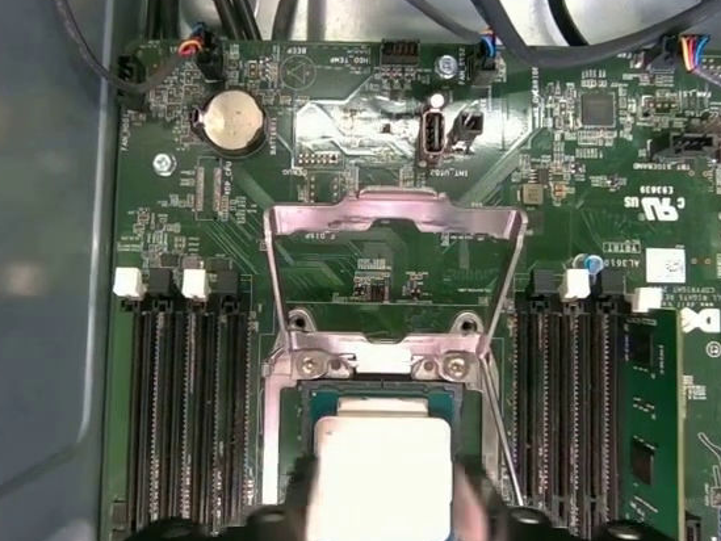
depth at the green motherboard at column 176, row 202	0.17 m.
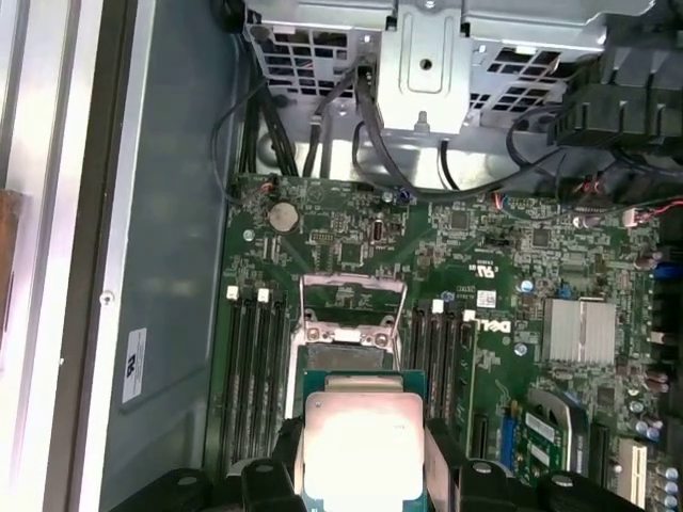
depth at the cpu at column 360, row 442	0.15 m.
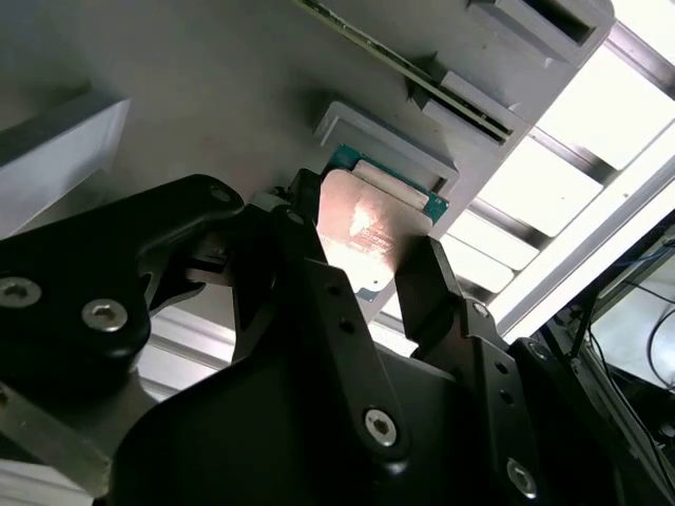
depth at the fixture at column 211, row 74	0.15 m.
